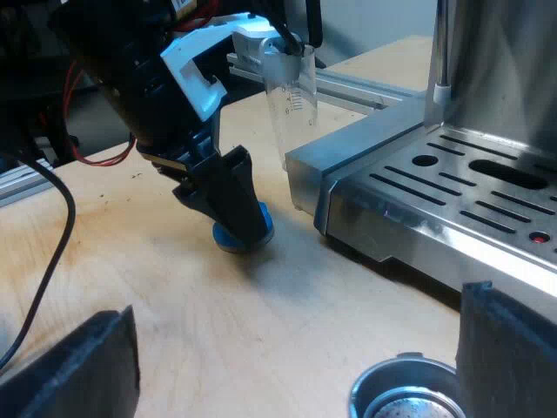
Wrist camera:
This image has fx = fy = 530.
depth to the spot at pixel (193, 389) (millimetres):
318
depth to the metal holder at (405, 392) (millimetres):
269
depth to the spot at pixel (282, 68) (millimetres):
466
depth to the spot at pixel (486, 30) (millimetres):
382
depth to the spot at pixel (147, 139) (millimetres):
328
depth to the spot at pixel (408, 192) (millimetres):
365
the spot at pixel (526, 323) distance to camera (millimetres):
85
